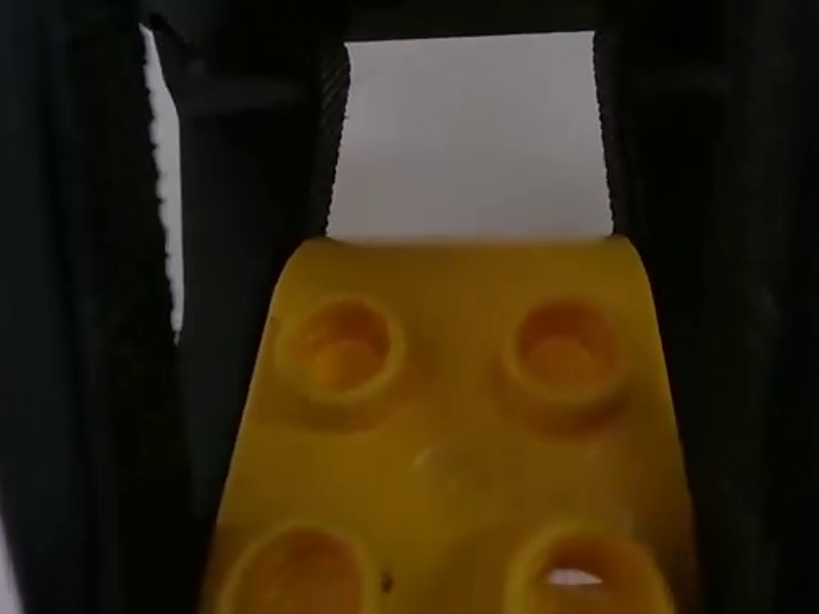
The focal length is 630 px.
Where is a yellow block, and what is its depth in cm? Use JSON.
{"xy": [457, 464], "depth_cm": 4.9}
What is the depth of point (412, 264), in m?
0.061
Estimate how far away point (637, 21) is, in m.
0.078
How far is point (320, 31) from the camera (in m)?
0.082
